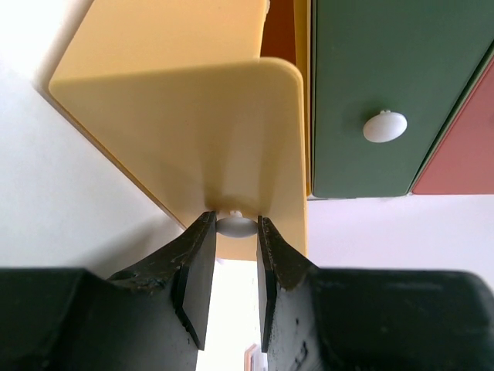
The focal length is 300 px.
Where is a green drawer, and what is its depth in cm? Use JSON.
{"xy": [404, 57], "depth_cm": 12.8}
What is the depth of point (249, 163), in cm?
10.8
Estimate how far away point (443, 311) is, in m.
0.03
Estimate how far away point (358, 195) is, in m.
0.24
